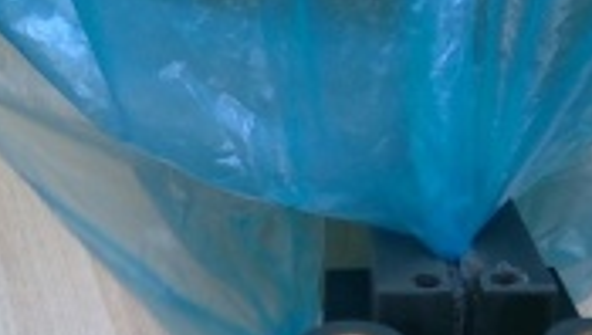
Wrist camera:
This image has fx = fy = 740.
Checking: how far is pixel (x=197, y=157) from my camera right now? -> 4.0 inches
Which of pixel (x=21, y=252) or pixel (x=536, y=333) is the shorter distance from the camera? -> pixel (x=536, y=333)
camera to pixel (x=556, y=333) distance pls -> 2.8 inches
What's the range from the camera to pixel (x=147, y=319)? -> 9.6 inches
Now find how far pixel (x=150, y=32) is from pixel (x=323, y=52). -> 0.9 inches
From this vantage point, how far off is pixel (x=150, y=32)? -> 3.8 inches
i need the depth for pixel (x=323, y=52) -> 3.6 inches
